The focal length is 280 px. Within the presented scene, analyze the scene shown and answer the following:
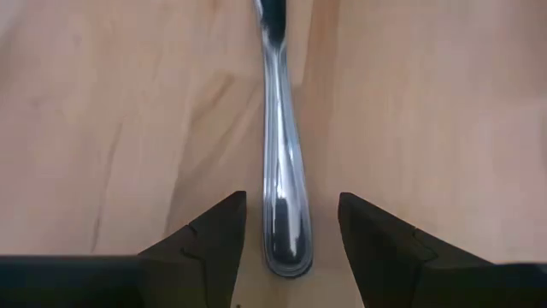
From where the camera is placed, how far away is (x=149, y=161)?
11.8 cm

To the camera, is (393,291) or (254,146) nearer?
(393,291)

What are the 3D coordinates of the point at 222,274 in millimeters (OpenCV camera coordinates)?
(-13, 31, 72)

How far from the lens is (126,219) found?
0.11 meters

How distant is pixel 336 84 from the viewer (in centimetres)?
13.4

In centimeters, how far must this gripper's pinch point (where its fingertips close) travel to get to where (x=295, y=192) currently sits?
0.7

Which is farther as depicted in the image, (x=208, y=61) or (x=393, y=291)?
(x=208, y=61)

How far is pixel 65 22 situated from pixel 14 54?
0.03 m

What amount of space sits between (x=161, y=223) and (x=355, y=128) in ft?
0.31

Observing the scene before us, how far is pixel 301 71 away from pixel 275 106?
0.02 meters

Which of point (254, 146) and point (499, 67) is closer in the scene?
point (254, 146)

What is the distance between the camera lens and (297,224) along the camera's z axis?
113 millimetres

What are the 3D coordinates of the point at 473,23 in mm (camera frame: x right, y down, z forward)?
(112, -73, 151)

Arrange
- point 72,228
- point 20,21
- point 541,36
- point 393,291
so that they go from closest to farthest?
1. point 393,291
2. point 72,228
3. point 20,21
4. point 541,36

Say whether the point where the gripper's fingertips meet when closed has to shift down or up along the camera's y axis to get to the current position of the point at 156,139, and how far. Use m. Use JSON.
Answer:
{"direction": "up", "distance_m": 0.025}

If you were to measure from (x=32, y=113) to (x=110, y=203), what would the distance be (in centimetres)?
5.4

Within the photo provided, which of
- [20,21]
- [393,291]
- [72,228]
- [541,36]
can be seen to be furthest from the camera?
[541,36]

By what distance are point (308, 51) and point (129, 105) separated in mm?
88

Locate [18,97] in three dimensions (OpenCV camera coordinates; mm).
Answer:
(-110, -26, 120)

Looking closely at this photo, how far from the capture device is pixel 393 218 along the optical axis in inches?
3.20

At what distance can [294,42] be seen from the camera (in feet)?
0.45

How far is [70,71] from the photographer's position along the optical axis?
12.5cm

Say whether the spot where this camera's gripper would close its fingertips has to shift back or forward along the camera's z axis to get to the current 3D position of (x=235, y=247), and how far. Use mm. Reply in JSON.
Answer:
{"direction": "back", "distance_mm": 24}

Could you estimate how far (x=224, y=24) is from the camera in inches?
5.40

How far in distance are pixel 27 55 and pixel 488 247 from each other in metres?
0.22

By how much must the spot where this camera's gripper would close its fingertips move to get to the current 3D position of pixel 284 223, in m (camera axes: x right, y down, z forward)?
(-0.005, 0.009, 0.003)

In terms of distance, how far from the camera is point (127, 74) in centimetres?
12.7
